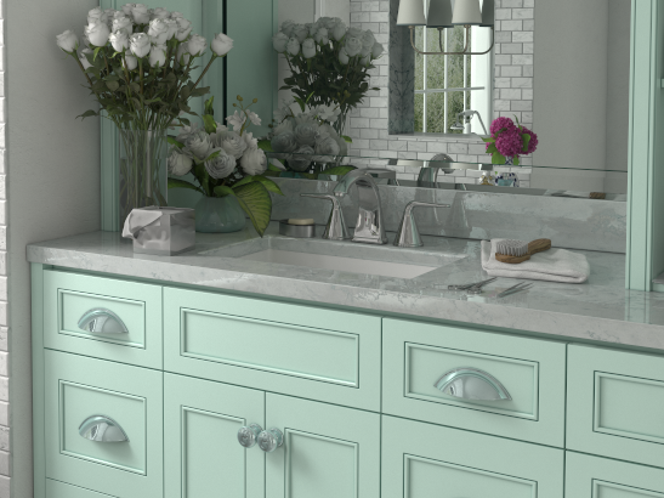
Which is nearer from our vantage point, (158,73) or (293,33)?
(158,73)

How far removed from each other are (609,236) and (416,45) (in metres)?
0.74

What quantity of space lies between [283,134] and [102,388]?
3.12ft

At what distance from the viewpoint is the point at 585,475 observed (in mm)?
2182

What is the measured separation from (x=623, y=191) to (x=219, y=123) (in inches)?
44.3

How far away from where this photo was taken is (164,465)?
107 inches

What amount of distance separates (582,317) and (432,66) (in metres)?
1.08

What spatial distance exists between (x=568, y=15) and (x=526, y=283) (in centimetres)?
79

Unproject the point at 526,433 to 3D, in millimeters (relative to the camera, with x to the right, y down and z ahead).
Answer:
(388, 364, 2230)

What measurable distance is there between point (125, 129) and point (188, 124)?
18 centimetres

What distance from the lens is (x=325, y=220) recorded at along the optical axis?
3.21m

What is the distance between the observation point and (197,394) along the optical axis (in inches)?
104

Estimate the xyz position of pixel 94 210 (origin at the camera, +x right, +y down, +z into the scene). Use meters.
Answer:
(-0.68, -0.11, 3.07)

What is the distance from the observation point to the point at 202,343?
262 centimetres

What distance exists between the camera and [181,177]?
3315 millimetres

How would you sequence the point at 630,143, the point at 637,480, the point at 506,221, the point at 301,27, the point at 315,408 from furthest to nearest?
the point at 301,27 > the point at 506,221 > the point at 315,408 > the point at 630,143 > the point at 637,480

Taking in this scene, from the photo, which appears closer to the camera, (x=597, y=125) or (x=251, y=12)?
(x=597, y=125)

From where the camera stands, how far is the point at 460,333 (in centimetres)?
227

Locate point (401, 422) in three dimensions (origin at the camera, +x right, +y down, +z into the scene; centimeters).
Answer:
(15, 37, 237)

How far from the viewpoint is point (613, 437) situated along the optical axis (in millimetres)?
2143

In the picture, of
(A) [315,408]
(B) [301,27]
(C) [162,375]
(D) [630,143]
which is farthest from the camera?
(B) [301,27]

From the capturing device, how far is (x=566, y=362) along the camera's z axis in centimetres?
217
